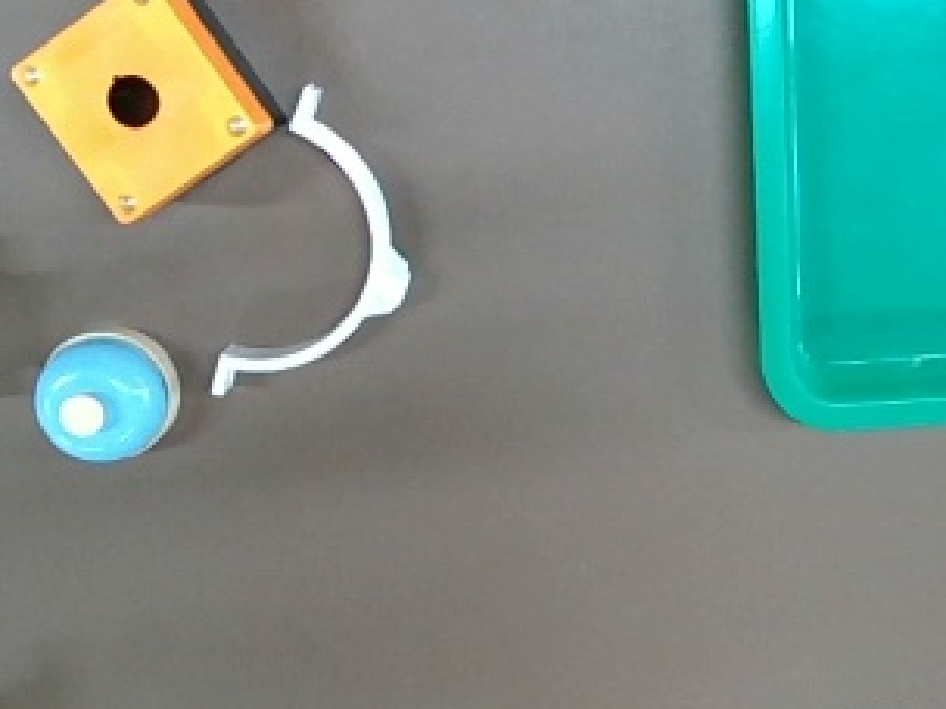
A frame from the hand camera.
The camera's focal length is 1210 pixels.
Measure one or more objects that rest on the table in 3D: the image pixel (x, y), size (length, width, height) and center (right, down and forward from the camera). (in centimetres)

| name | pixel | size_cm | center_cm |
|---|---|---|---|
| blue round button | [110, 396] | [5.8, 5.7, 4.2] | [-16.8, 1.7, 58.2] |
| white curved plastic part | [387, 284] | [14.8, 7.3, 1.9] | [-6.5, -4.3, 56.9] |

